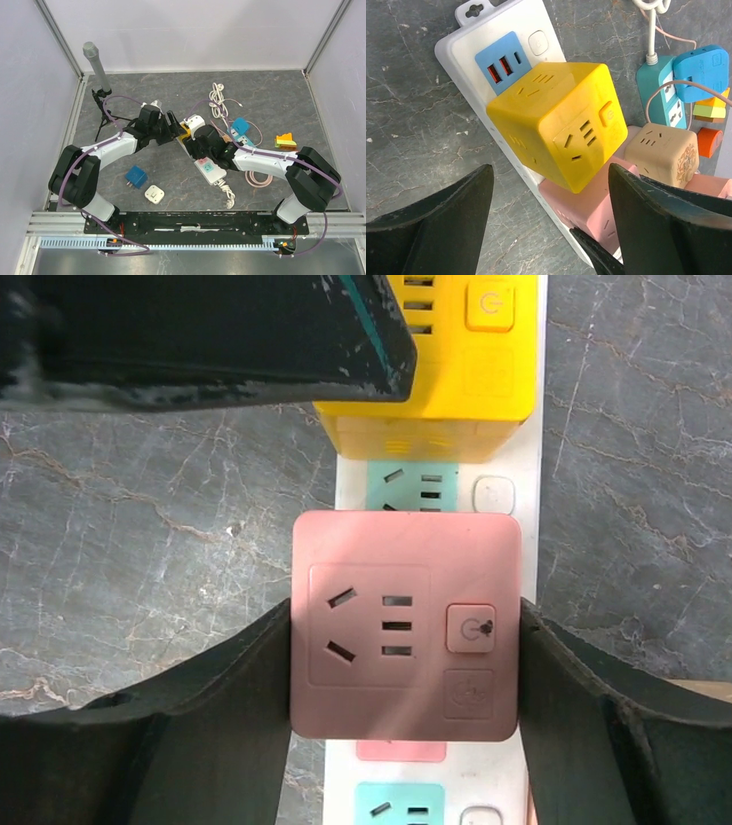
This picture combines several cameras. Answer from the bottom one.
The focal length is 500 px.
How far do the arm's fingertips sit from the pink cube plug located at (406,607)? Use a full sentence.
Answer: From the fingertips, the distance to the pink cube plug located at (406,607) comes to 2.4 centimeters.
